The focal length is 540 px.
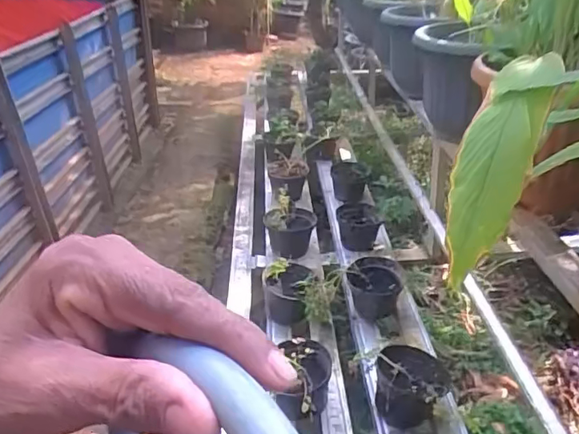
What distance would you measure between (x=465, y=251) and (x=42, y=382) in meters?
0.627

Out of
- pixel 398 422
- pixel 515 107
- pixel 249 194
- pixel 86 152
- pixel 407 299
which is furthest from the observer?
pixel 86 152

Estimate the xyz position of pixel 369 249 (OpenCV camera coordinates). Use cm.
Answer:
(28.7, 11.6, 191.9)

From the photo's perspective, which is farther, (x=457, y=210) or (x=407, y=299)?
(x=407, y=299)

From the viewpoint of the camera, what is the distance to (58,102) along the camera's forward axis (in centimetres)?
223.7

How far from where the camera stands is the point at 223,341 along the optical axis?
0.180 meters

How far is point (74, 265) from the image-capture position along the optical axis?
185 millimetres

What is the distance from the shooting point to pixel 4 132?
188.0 cm

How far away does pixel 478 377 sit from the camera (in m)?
1.767

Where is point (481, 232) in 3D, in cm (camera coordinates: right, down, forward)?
(24.9, 2.0, 69.1)

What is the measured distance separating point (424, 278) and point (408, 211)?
310 millimetres

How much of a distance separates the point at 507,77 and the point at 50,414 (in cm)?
74.2

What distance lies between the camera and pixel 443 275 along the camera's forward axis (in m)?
2.170

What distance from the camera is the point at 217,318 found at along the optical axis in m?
0.180

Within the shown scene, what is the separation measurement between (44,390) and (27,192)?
2089 mm

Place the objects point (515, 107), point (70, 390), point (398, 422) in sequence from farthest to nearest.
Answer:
1. point (398, 422)
2. point (515, 107)
3. point (70, 390)

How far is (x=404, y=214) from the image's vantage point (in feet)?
7.434

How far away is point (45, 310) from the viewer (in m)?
0.185

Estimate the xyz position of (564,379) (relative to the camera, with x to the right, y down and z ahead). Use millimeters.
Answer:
(882, 523, 1709)

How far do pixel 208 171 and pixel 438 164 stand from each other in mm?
1638

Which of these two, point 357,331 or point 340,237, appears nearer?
point 357,331

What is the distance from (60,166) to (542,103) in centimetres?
198.2

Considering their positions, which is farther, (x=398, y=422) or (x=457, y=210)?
(x=398, y=422)
